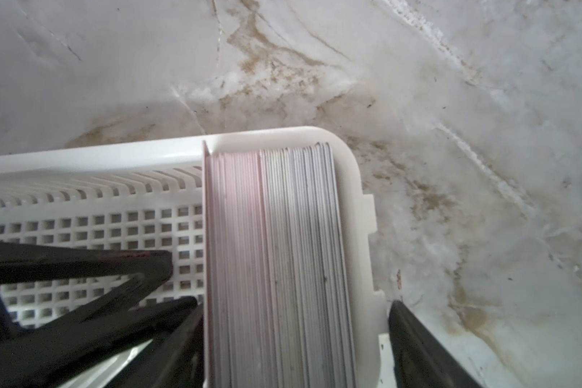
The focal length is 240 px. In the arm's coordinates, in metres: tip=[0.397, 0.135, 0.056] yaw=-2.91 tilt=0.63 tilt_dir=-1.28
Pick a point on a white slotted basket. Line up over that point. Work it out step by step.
White slotted basket: at (119, 195)
Going straight down, the gripper lands at: (302, 316)
Gap right in the image ~ -0.104 m
Gap up in the image ~ 0.046 m
Image right, in the arm's axes = (cos(yaw), sin(yaw)) = (cos(-2.91), sin(-2.91)) = (-0.973, -0.230)
Image up, in the arm's axes = (-sin(yaw), cos(yaw)) = (0.230, -0.973)
Move = gap right * image right + gap up * image up = -0.104 * (-0.973, -0.230) + 0.046 * (0.230, -0.973) = (0.112, -0.021) m
Target = tip + move = (0.397, 0.135) + (0.112, -0.021) = (0.509, 0.114) m
Length of the move = sqrt(0.112**2 + (-0.021)**2) = 0.114 m
Lined up before the move (within 0.02 m)? 0.114 >= 0.02, so no
